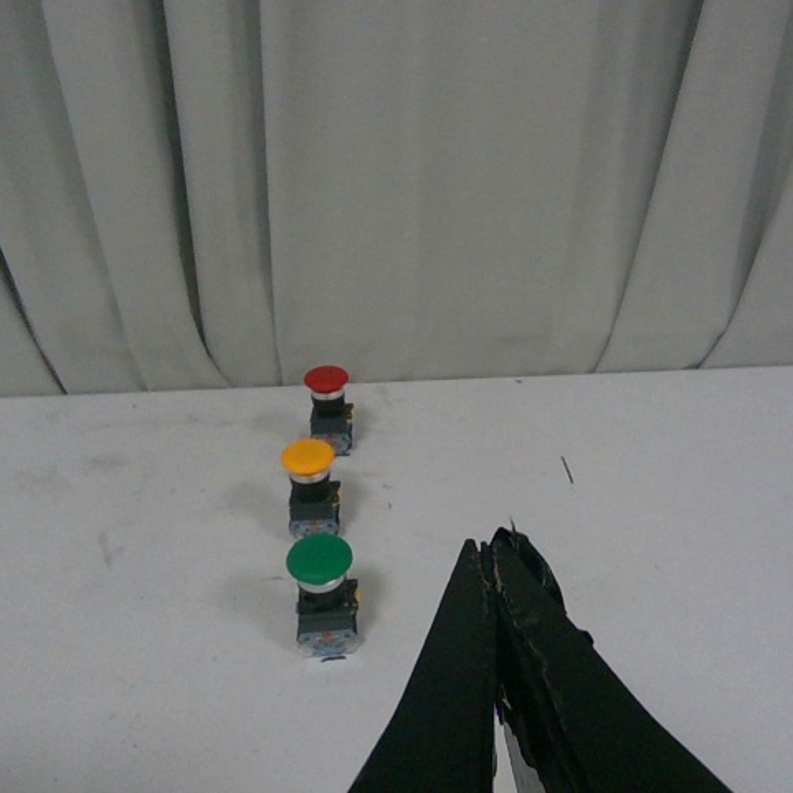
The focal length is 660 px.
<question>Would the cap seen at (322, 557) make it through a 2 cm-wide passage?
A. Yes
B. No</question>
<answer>B</answer>
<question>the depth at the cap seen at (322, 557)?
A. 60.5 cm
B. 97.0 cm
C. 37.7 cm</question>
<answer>C</answer>
